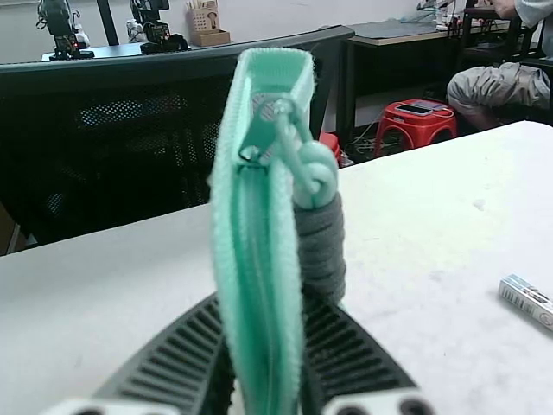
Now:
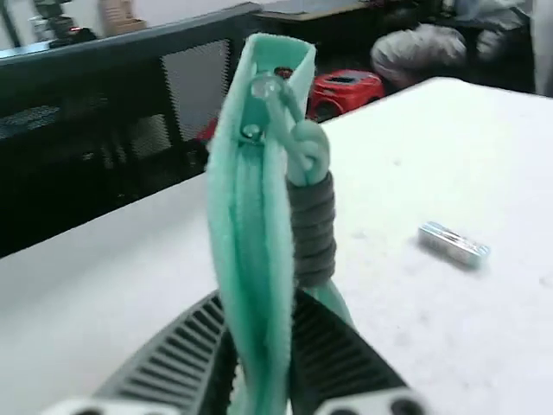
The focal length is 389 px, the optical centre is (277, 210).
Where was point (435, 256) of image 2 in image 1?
[518, 314]
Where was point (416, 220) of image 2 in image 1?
[500, 273]
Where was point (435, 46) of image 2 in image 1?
[517, 85]
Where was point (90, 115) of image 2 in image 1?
[176, 116]
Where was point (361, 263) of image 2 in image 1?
[433, 307]
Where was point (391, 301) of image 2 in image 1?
[466, 356]
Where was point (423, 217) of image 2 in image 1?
[508, 270]
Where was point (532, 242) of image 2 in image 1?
out of view
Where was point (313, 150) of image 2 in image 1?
moved
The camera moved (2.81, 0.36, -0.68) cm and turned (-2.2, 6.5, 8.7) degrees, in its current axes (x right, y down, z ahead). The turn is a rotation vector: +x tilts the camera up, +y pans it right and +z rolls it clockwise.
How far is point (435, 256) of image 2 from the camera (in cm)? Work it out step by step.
Same point in image 1: (518, 314)
Lens distortion: small
Corrected for the turn = (518, 314) rotated by (2.2, -6.5, -8.7) degrees = (470, 261)
Disparity in x = 470 − 435 = 35 px
Pixels from centre = 470 − 277 = 193 px
Depth = (focal length × move right − pixels from centre × move ahead) ÷ disparity = (389 × 2.81 − 193 × (-0.68)) ÷ 35 = (1093.09 − (-131.24)) ÷ 35 = 1224.33 ÷ 35 = 35.0 cm
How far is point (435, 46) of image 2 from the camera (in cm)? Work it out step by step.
Same point in image 1: (517, 85)
Lens distortion: small
Corrected for the turn = (517, 85) rotated by (2.2, -6.5, -8.7) degrees = (442, 46)
Disparity in x = 442 − 435 = 7 px, too small to triangulate
Depth ≈ 169.3 cm
